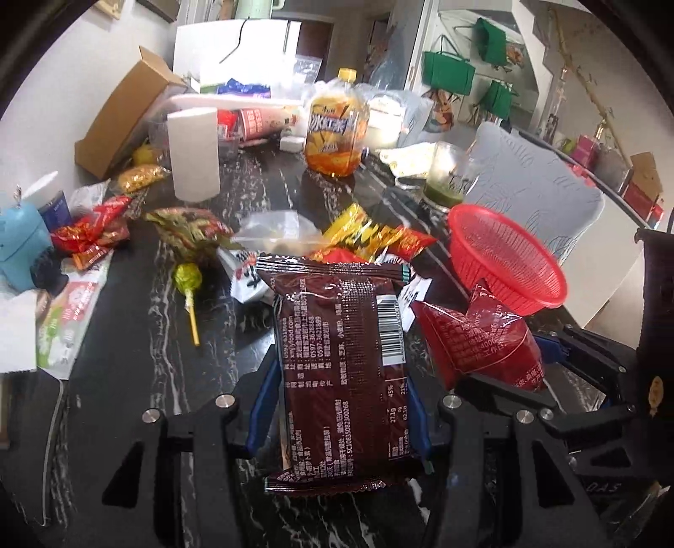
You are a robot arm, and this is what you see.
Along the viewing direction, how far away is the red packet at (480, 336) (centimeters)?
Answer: 10.8 centimeters
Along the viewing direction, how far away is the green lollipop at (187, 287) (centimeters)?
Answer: 18.7 centimeters
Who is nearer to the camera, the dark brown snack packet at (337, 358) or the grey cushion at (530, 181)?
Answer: The dark brown snack packet
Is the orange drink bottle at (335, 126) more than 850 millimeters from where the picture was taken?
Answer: No
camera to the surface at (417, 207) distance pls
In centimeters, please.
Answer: 39.7 centimeters
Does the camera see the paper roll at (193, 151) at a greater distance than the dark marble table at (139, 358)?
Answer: Yes
